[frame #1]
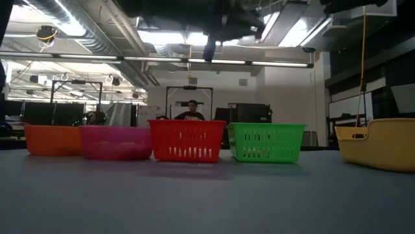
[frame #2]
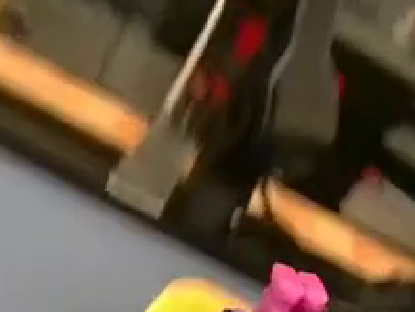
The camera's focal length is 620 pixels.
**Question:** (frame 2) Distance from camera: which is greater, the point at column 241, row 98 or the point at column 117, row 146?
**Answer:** the point at column 117, row 146

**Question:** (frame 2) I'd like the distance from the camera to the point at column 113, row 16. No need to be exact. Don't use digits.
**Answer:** three thousand ninety-seven millimetres

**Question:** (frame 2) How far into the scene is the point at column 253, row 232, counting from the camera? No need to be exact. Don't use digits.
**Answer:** five hundred forty-five millimetres

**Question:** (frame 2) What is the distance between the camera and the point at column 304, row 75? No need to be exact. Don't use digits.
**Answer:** four hundred fifty-four millimetres

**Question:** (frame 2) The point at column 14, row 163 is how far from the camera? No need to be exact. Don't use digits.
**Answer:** five hundred four millimetres

